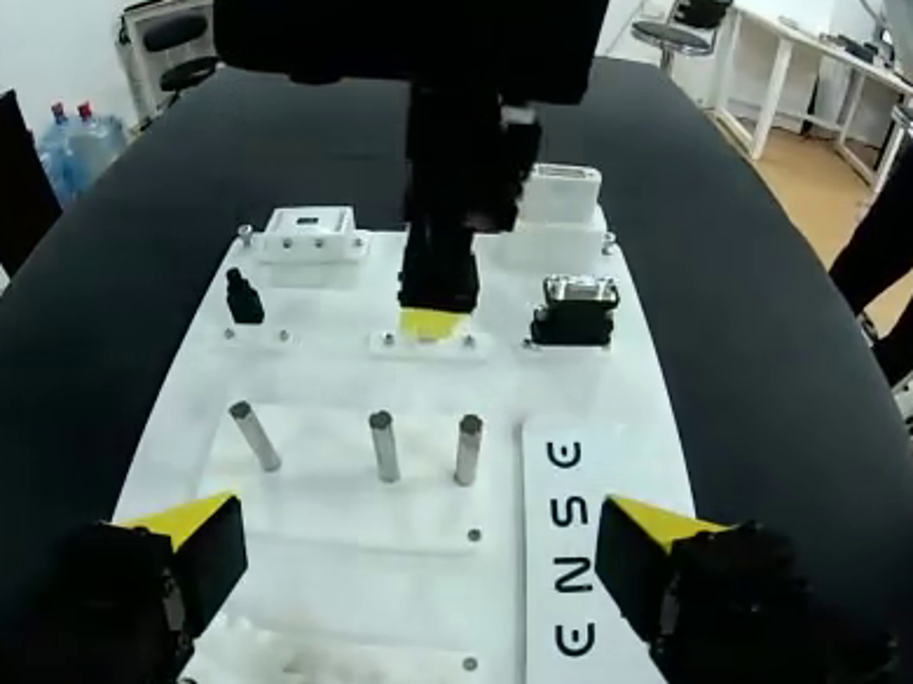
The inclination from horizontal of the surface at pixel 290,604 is 1°.
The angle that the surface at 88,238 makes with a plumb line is 90°.
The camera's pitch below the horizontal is 48°.
